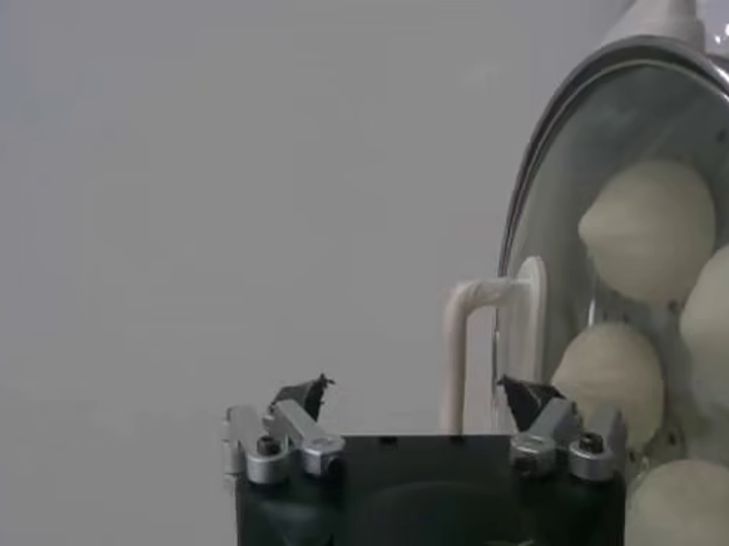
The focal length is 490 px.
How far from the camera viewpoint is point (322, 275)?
521 mm

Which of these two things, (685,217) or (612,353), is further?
(612,353)

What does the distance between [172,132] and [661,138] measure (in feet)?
1.500

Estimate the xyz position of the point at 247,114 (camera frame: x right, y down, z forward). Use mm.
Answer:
(-126, -170, 533)

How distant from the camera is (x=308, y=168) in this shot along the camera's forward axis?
1.743ft

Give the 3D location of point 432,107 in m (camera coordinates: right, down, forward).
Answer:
(0.077, -0.186, 0.547)

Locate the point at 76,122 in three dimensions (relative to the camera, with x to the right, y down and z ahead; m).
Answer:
(-0.297, -0.156, 0.518)

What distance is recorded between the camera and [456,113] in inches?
21.55

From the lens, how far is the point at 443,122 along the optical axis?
546mm

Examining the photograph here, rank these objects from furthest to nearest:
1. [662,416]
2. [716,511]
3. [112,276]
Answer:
[112,276], [662,416], [716,511]

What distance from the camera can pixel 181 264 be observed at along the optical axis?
0.510m

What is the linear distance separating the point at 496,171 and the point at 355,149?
0.160 meters

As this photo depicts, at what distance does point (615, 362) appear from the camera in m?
0.281

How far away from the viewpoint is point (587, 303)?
320 mm

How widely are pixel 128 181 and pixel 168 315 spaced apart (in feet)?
0.473

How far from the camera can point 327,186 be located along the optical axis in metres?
0.530

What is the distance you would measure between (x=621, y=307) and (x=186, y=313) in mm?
401

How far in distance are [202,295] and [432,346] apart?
245mm

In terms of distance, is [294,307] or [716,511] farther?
[294,307]

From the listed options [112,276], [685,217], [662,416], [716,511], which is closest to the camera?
[716,511]

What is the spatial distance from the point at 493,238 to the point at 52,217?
0.459 metres

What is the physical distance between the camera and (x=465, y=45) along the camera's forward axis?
1.828 feet

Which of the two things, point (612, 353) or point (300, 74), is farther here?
point (300, 74)
